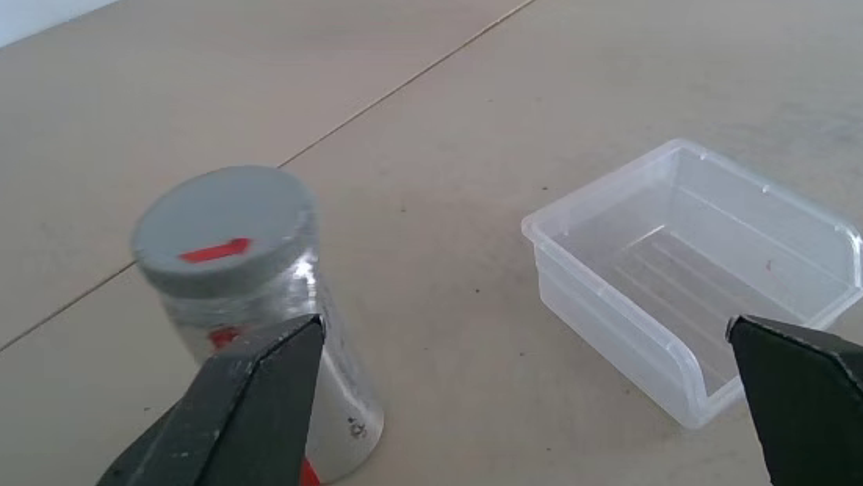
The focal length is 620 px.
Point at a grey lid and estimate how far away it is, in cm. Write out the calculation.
Pixel: (221, 234)
Edge pixels: (143, 271), (308, 192)
Apparent span = √((308 - 143)² + (271 - 192)²) = 183 px
Actual span ≈ 4.7 cm
Distance from the camera = focal length · actual span / apparent span = 620 · 4.7 / 183 = 15.9 cm
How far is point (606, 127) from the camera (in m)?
0.374
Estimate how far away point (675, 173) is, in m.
0.284
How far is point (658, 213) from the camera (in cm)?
29.6
